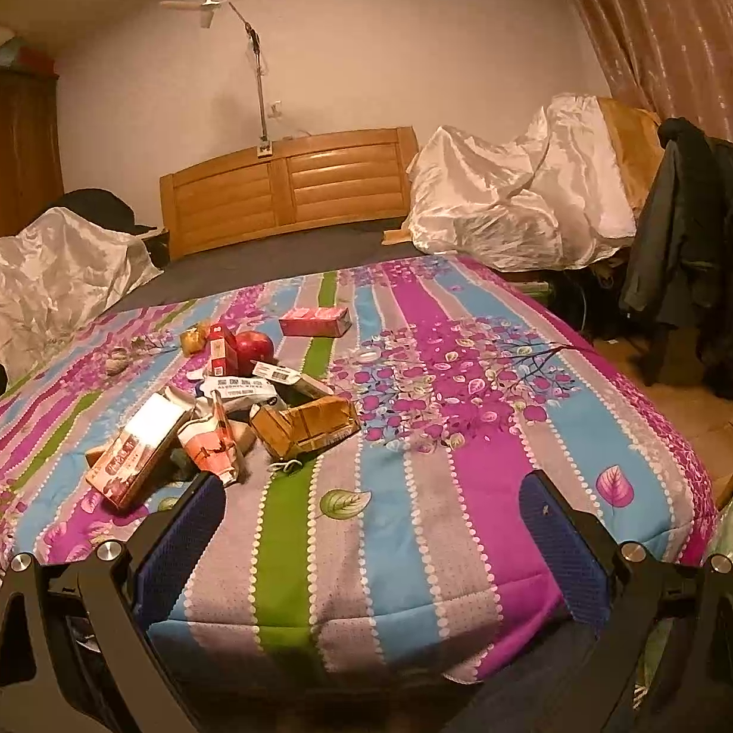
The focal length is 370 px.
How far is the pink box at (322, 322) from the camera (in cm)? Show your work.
Real size ≈ 14.2 cm
Edges: (279, 322), (351, 322)
Size in pixels = 351 - 279 = 72 px
Depth = focal length × real size / size in pixels = 370 × 14.2 / 72 = 73.0 cm
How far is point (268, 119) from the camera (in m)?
1.645
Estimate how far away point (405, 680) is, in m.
0.207
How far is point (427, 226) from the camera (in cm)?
131.7
